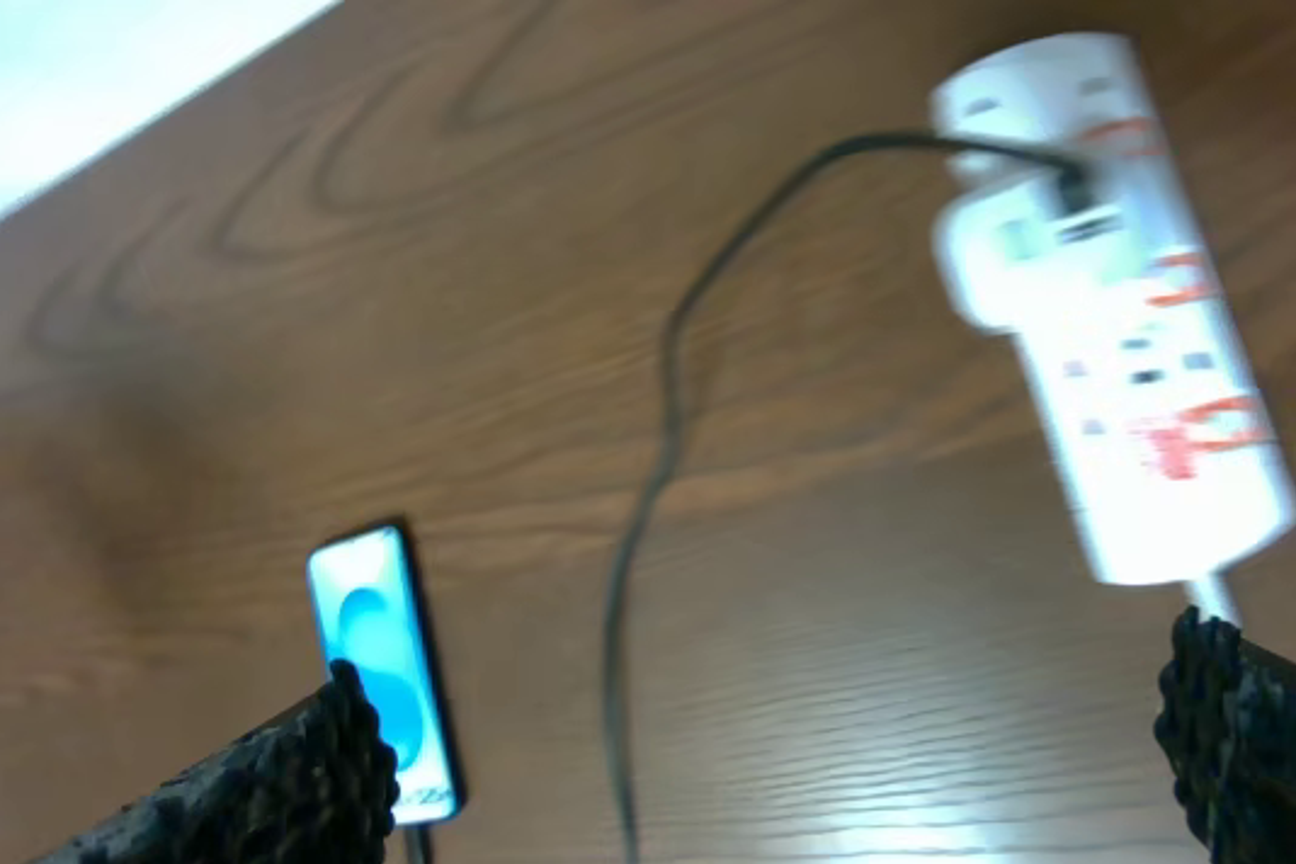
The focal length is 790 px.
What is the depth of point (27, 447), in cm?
56.1
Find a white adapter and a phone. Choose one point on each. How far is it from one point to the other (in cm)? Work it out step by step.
White adapter: pixel (1088, 280), depth: about 26.1 cm
Phone: pixel (367, 595), depth: about 43.2 cm
Gap across the image: about 35.1 cm
Depth gap = 43.2 - 26.1 = 17.1 cm
Straight-line distance = sqrt(gap across the image^2 + depth gap^2) = sqrt(35.1^2 + 17.1^2) = 39.0 cm
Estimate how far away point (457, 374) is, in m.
0.42
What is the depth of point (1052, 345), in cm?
29.2
